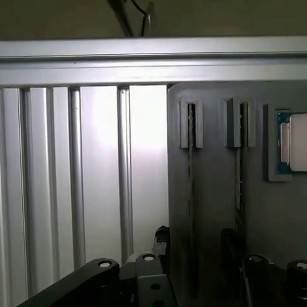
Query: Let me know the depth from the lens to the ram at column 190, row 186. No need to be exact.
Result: The ram at column 190, row 186 sits about 20 cm away.
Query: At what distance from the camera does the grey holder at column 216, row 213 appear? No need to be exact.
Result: It's roughly 19 cm from the lens.
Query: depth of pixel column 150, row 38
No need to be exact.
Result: Around 20 cm.
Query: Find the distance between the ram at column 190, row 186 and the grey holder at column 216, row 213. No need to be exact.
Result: It comes to 3 cm.
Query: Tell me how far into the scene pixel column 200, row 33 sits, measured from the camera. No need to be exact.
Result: Around 102 cm.
